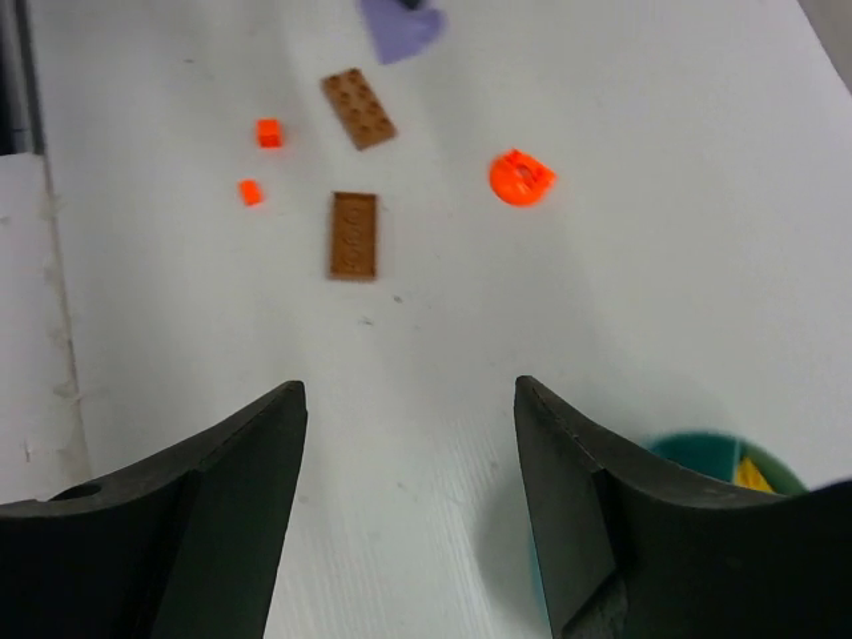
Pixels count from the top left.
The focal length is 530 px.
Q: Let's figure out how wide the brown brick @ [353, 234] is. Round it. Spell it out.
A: three centimetres
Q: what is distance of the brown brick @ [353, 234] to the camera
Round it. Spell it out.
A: thirty-seven centimetres
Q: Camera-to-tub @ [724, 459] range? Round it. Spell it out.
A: twenty-eight centimetres
